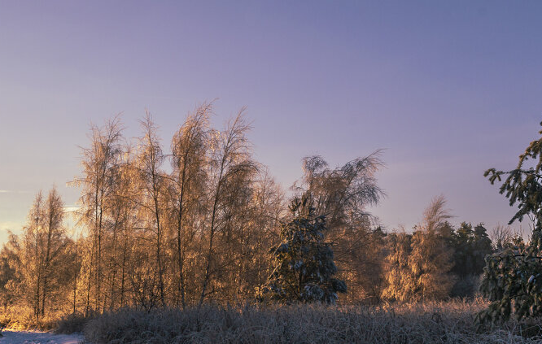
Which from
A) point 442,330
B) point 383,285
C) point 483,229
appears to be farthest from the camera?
point 483,229

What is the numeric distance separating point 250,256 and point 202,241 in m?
2.63

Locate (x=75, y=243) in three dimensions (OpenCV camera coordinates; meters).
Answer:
(-12.66, 4.79, 32.11)

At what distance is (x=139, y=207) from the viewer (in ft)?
77.0

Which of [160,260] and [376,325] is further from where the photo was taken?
[160,260]

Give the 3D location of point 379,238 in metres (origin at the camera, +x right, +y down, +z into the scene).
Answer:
(6.09, 3.78, 26.39)

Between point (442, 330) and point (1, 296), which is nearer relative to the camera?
point (442, 330)

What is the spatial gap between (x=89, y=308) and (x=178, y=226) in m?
7.32

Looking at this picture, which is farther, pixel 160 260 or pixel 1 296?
pixel 1 296

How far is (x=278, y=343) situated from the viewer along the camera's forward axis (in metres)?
7.70

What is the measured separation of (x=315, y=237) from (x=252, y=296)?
17.3 ft

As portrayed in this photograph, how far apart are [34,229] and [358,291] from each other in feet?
84.6

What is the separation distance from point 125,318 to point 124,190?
36.8ft

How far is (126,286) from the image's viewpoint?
25030mm

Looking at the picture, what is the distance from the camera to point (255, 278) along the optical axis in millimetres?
23255

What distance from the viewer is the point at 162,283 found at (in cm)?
2108

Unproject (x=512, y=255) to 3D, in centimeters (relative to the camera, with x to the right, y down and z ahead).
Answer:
(376, 131, 717)

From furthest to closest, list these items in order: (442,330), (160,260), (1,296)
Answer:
(1,296)
(160,260)
(442,330)

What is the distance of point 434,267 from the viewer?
3174 centimetres

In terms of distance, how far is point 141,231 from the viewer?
2376 cm

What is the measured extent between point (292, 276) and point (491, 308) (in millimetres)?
10973

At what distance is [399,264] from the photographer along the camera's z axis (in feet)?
112

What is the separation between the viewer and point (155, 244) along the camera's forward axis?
2281 cm
